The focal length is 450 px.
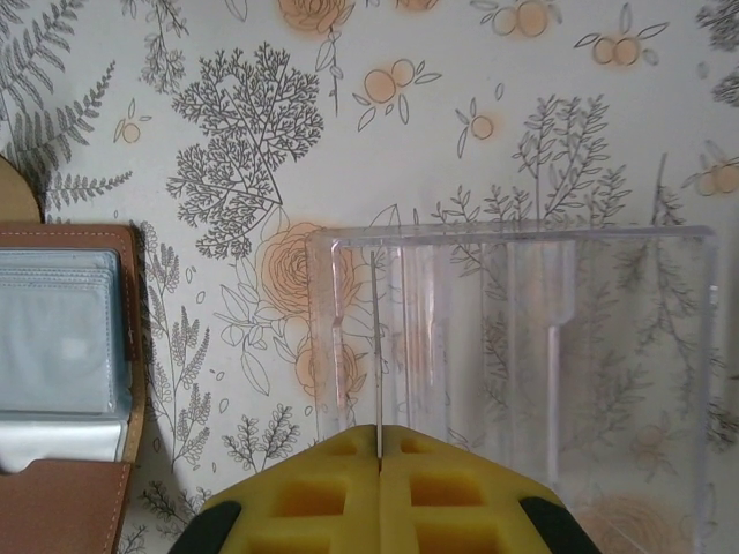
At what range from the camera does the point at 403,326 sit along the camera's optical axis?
183 mm

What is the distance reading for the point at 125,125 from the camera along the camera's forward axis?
18.1 cm

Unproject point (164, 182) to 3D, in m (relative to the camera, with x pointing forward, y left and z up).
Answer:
(0.183, 0.085, 0.038)

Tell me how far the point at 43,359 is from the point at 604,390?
230 mm

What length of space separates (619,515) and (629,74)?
0.583ft

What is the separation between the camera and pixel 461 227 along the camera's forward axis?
0.583 ft

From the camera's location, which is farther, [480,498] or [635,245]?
[635,245]

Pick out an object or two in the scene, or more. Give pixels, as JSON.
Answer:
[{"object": "clear plastic box", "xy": [520, 346]}]

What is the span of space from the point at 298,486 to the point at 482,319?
0.12 meters

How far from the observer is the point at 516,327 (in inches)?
7.07

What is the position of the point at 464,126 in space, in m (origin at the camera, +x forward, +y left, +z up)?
(0.173, -0.035, 0.058)

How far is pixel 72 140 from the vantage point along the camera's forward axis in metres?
0.18

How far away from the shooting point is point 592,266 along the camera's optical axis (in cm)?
17.6

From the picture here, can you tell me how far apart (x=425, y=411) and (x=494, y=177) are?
9.9cm

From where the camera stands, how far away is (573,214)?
0.17m

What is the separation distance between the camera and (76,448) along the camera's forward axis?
0.19m

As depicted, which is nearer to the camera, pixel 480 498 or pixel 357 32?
pixel 480 498
